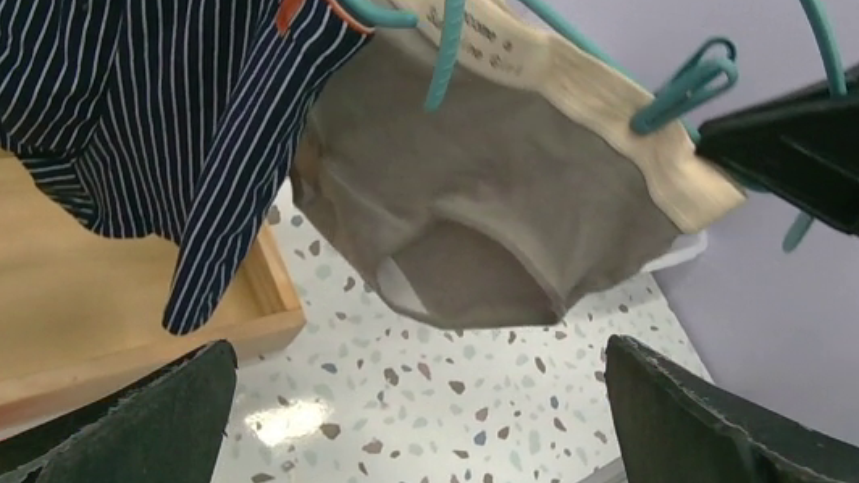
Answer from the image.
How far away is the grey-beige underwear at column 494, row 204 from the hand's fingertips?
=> 218 millimetres
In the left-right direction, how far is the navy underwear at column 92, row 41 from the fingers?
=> left: 150 millimetres
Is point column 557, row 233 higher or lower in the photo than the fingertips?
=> higher
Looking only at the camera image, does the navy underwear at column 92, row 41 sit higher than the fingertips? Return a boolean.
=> true
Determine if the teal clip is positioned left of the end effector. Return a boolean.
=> false
